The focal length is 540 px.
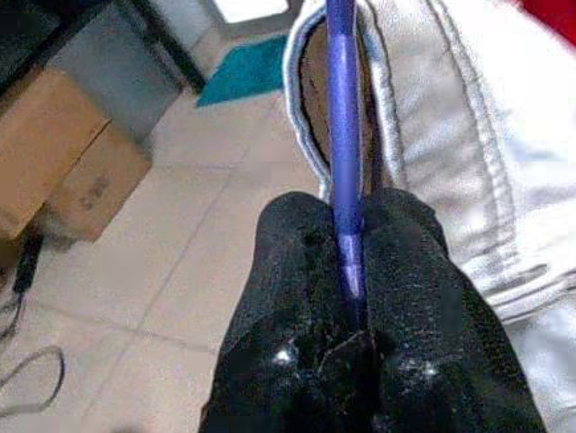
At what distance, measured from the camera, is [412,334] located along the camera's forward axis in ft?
0.202

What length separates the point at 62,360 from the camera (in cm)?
117.5

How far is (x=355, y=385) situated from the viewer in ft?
0.209

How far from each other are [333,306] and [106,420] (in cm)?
106.7

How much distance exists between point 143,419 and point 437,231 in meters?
1.007

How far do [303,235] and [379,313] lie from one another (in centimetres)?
1.8

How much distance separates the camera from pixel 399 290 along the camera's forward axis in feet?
0.221

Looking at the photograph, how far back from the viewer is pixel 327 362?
0.062 metres

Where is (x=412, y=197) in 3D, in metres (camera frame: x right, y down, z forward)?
(0.022, -0.003, 0.093)

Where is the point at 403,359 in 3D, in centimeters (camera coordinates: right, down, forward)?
(1.3, 1.6, 6.0)

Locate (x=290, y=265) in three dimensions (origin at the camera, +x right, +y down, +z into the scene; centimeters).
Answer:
(0.0, 0.7, 7.3)

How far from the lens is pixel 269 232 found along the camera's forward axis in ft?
0.276

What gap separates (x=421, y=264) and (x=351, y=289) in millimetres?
10

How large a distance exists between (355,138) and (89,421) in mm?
1082

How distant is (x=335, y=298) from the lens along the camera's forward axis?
0.229 ft

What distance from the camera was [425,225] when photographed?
0.278 feet

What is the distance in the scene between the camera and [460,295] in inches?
2.62
